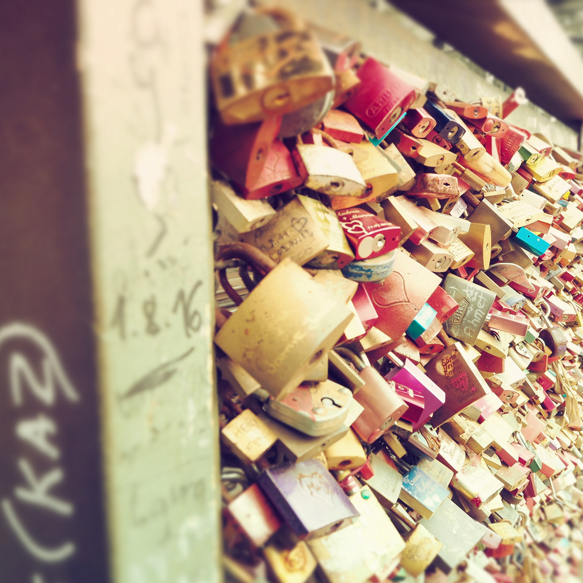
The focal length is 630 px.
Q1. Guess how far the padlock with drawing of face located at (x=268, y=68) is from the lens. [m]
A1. It's about 0.243 meters away.

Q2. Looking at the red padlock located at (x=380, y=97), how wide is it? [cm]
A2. roughly 4.4 centimeters

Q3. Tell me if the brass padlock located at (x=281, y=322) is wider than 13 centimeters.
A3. No

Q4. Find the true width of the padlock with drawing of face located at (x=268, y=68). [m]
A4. Probably around 0.045 meters.

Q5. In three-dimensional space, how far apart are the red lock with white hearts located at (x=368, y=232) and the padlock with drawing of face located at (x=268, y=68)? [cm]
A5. Around 12.0 centimeters.

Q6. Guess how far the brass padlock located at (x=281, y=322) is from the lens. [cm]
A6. That's 27.5 centimeters.

